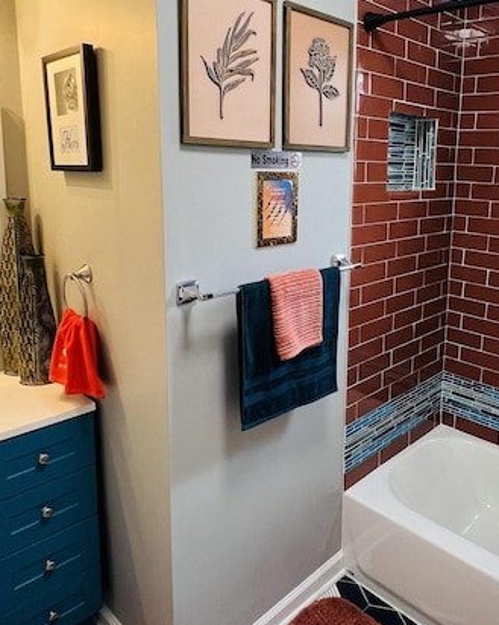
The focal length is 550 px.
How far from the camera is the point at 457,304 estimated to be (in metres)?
2.56

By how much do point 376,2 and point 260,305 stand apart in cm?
120

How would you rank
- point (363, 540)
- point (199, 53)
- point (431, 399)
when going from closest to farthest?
point (199, 53) < point (363, 540) < point (431, 399)

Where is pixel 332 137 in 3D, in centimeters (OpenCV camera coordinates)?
(29, -59, 179)

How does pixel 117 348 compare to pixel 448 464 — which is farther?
pixel 448 464

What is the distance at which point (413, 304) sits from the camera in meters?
2.38

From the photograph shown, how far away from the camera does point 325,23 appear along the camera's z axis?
1.69m

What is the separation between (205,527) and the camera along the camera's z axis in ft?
5.59

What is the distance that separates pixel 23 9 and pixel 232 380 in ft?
4.57

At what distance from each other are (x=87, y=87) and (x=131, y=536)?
1353 mm

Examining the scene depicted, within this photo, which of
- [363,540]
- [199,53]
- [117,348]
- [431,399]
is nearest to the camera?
[199,53]

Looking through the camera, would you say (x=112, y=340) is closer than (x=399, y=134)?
Yes

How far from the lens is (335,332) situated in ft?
6.18

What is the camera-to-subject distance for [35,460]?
1745mm

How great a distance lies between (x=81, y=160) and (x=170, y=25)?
49 cm

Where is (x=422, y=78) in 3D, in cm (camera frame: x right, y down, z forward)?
(72, -97, 215)

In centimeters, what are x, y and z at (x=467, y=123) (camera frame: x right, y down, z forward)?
(100, -87, 237)

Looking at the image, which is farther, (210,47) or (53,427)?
(53,427)

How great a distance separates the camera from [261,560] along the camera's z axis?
1918mm

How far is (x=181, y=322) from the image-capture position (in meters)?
1.53

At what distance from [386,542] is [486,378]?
3.06ft

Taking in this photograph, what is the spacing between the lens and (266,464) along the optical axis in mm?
1848

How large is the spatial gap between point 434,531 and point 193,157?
1.51 metres
